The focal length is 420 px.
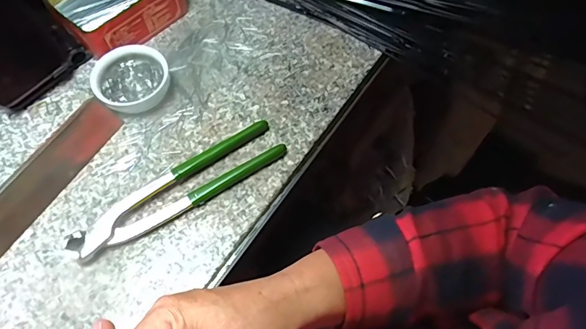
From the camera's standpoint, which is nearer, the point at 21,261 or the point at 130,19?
the point at 21,261

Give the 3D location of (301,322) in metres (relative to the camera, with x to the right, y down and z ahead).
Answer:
(0.005, 0.096, 0.259)

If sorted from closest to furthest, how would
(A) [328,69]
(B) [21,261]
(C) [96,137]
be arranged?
(B) [21,261], (C) [96,137], (A) [328,69]

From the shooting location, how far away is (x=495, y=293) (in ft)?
1.067

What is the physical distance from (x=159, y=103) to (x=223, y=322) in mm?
258

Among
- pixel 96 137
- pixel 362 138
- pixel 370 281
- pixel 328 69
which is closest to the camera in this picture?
pixel 370 281

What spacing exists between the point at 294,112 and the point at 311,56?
0.075 metres

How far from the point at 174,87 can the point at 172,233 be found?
15.7cm

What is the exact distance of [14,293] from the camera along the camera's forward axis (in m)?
0.340

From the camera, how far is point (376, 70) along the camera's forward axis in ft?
1.489

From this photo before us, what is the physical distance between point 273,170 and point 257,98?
0.084 meters

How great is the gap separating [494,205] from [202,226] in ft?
0.778

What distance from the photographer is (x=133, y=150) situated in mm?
401

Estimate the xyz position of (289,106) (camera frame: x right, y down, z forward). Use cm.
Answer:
(-0.3, -5.9, 42.7)

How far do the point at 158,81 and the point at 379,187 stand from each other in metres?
0.607

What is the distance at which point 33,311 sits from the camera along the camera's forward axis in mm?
335

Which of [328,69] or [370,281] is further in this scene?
[328,69]

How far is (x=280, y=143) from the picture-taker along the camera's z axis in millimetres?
406

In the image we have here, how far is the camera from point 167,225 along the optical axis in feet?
1.204

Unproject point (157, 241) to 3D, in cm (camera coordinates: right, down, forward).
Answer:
(-11.5, 6.6, 36.0)

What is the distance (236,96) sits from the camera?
1.417 feet

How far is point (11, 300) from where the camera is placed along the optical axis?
33.8cm
